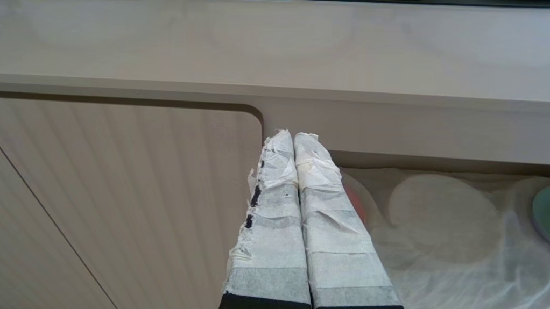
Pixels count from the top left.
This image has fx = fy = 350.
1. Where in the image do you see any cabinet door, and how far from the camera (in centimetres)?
column 107, row 199, 57.7 centimetres
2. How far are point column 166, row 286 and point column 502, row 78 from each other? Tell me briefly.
Straight-line distance, point column 166, row 286 to point column 502, row 78: 74.5 centimetres.
